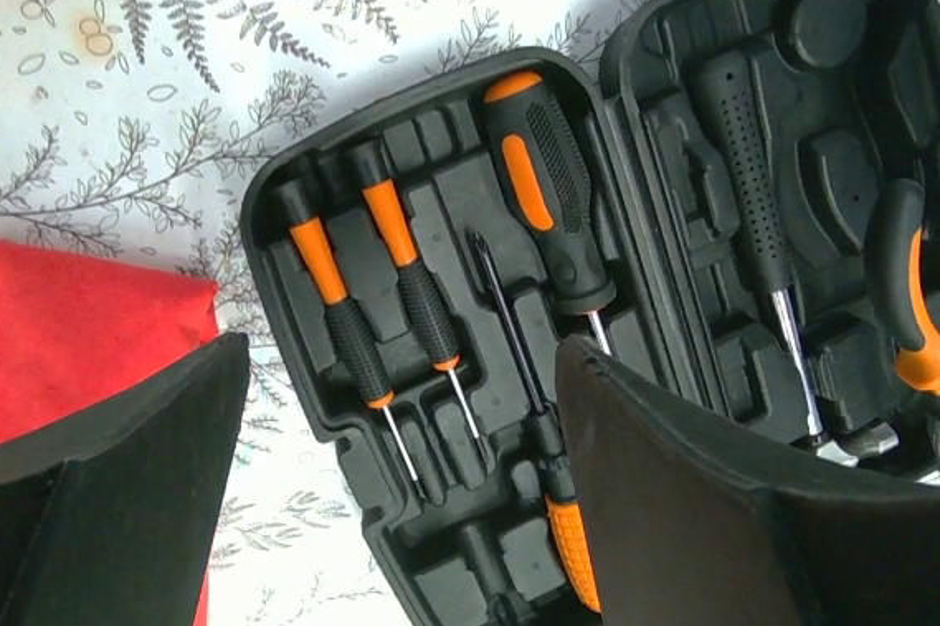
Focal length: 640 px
Looking down the gripper's axis, the fingertips are behind the red cloth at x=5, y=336 by 4.2 centimeters.
Looking down the gripper's axis, the fingertips are behind the black-handled screwdriver at x=347, y=324 by 5.6 centimeters.
The arm's lateral step to align the jaws with the black tool case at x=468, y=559 is 2.6 centimeters to the right.
In the left-right direction, the black-handled screwdriver at x=347, y=324 is displaced from the claw by 2.2 centimeters to the left.
